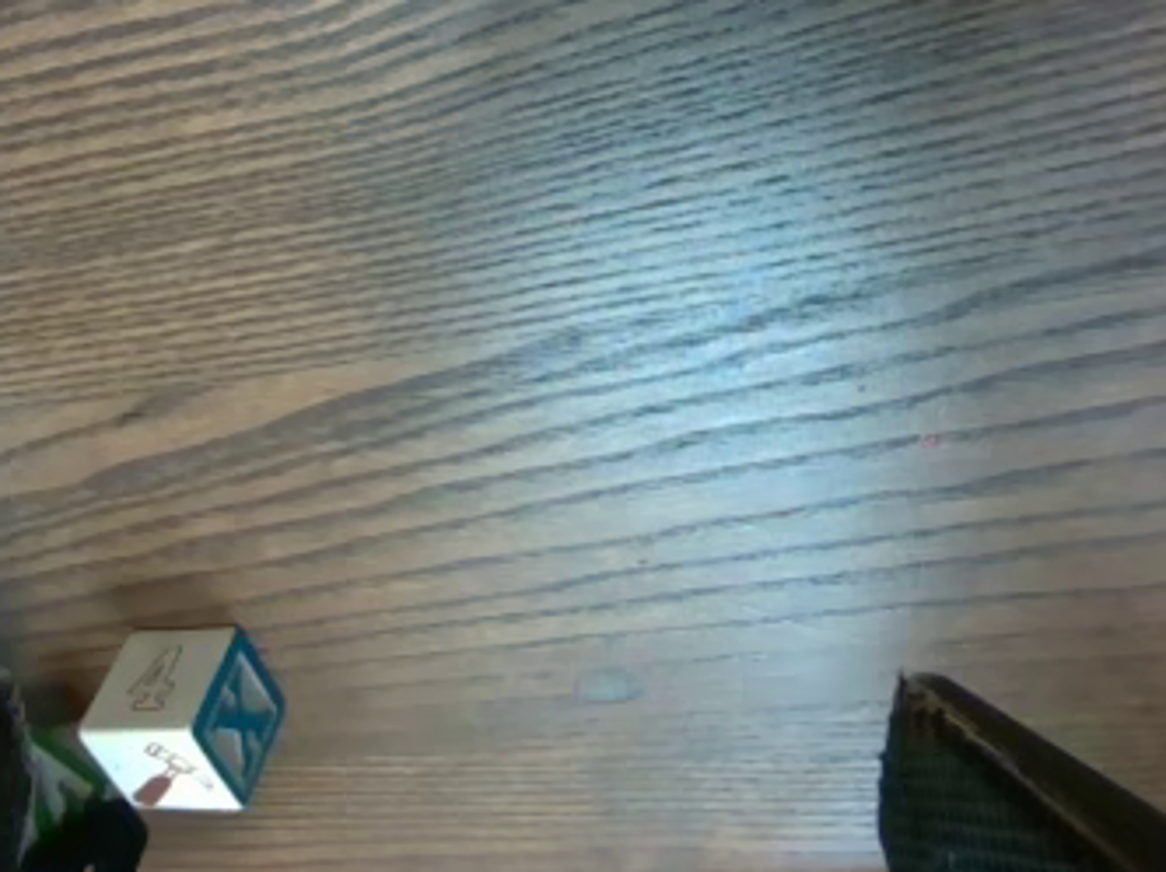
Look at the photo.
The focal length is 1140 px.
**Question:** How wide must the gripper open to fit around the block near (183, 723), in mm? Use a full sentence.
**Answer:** Side to side, the width of the block near (183, 723) is about 45 mm.

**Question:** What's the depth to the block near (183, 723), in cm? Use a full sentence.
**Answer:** From the lens, the block near (183, 723) is about 24.4 cm away.

